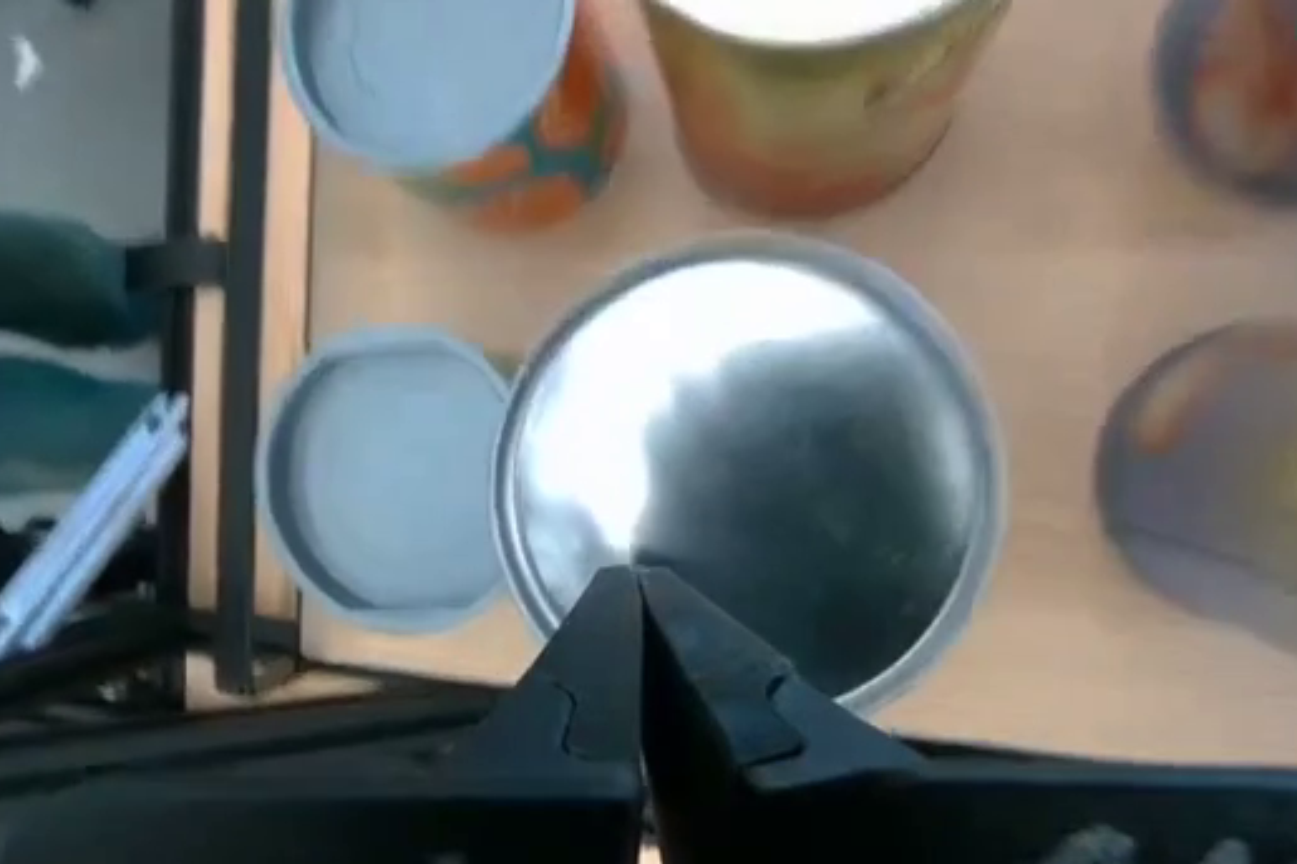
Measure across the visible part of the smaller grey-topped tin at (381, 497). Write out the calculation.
True size ≈ 6.1 cm
Edges: (378, 627), (386, 330)
Apparent size = √((386 − 378)² + (627 − 330)²) = 297 px
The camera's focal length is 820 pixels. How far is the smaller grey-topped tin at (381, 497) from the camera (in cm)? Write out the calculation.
Distance from the camera = focal length × true size / apparent size = 820 × 6.1 / 297 = 16.8 cm
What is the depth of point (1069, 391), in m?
0.187
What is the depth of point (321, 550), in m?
0.178
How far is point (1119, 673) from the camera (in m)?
0.186
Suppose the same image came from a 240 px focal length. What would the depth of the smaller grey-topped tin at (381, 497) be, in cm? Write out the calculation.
Distance from the camera = focal length × true size / apparent size = 240 × 6.1 / 297 = 4.9 cm
